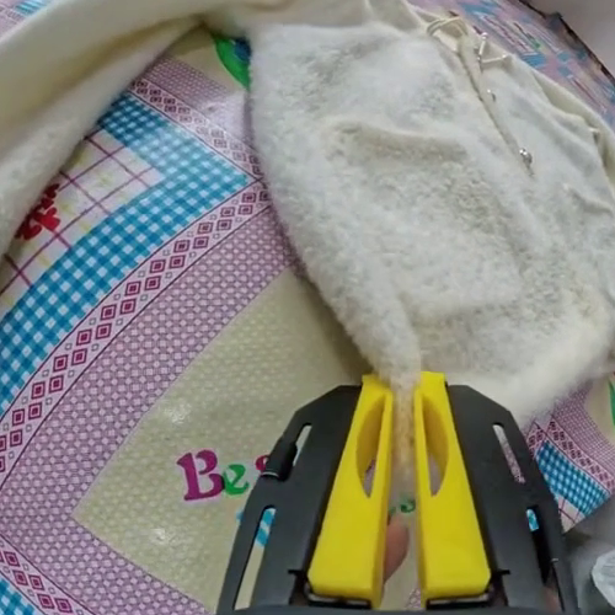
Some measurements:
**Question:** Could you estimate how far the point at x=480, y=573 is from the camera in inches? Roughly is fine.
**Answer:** Looks like 2 inches.

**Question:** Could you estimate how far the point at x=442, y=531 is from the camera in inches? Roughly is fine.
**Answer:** Looks like 2 inches.

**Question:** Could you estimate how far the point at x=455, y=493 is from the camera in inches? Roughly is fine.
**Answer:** Looks like 3 inches.

